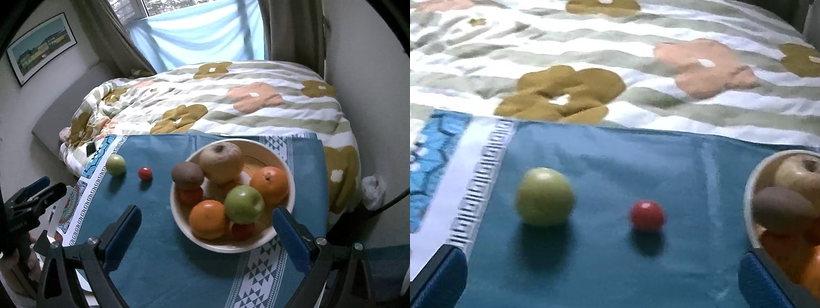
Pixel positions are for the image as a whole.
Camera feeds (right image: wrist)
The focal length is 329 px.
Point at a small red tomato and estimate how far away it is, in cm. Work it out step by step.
Pixel: (648, 215)
Endpoints: (629, 217), (665, 217)
Size in pixels = 665 - 629 = 36 px
Real size ~ 3.3 cm
Depth = focal length * real size / size in pixels = 329 * 3.3 / 36 = 30.2 cm
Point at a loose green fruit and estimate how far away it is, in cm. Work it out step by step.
Pixel: (545, 197)
Endpoints: (515, 198), (575, 198)
Size in pixels = 575 - 515 = 60 px
Real size ~ 5.3 cm
Depth = focal length * real size / size in pixels = 329 * 5.3 / 60 = 29.1 cm
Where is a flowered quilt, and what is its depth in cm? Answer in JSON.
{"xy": [585, 80], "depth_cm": 76.0}
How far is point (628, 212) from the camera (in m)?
0.322
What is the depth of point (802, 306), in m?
0.070
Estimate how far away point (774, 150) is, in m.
0.391
